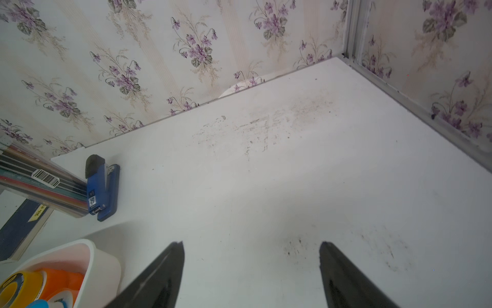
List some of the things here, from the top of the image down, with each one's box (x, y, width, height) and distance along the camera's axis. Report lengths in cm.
blue stapler: [85, 155, 35, 66]; 37.7 cm
white plastic bin: [15, 239, 106, 69]; 24.0 cm

